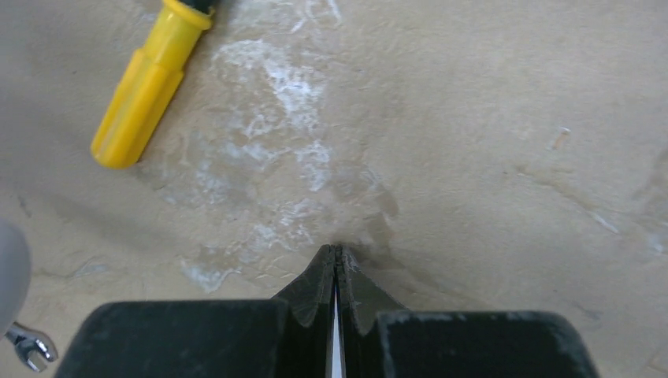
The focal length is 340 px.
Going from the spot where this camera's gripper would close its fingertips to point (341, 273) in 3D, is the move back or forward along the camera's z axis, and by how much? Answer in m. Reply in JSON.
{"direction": "back", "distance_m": 0.040}

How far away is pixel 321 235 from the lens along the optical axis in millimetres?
153

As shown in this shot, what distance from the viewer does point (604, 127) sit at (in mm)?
122

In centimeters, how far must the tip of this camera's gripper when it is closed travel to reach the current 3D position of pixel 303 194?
2.9

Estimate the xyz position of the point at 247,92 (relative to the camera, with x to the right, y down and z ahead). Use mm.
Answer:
(-40, -43, 146)

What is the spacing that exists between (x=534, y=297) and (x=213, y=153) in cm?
15.1

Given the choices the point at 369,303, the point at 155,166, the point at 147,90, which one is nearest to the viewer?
the point at 369,303

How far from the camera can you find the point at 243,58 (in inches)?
5.65

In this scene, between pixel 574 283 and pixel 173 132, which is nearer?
pixel 574 283

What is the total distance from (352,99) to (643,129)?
10.5cm

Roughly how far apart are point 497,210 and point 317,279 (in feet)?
0.262

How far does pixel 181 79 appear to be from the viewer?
15.1 cm

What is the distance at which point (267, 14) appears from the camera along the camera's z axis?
0.138 m

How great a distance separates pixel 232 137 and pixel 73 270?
127mm

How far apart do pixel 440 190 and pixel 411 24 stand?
0.213 feet

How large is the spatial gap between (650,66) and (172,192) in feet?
0.648

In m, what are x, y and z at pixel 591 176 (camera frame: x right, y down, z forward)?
(0.093, -0.007, 0.126)

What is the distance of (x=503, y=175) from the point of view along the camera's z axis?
13.2 cm

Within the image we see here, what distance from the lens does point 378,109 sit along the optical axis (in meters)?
0.137

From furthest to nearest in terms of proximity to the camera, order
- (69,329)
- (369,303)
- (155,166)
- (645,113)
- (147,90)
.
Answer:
(69,329) → (155,166) → (147,90) → (645,113) → (369,303)

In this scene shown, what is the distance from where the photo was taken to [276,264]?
0.161 m

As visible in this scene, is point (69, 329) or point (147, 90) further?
point (69, 329)

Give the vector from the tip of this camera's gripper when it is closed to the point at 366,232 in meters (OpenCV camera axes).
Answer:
(0.013, -0.009, 0.000)

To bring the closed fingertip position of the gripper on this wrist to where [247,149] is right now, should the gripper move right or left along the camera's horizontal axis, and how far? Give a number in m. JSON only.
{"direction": "left", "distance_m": 0.039}

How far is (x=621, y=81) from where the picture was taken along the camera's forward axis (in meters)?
0.118

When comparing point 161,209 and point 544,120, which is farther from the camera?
point 161,209

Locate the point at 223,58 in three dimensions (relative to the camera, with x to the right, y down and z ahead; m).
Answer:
(-0.050, -0.058, 0.145)
